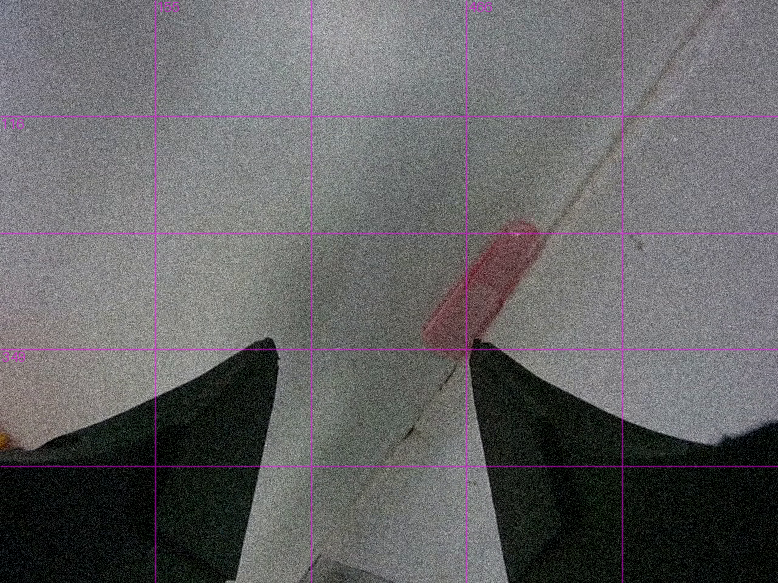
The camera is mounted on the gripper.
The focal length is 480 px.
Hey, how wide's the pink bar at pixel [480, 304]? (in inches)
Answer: approx. 1.1 inches
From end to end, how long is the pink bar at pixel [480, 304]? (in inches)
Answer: approx. 3.3 inches
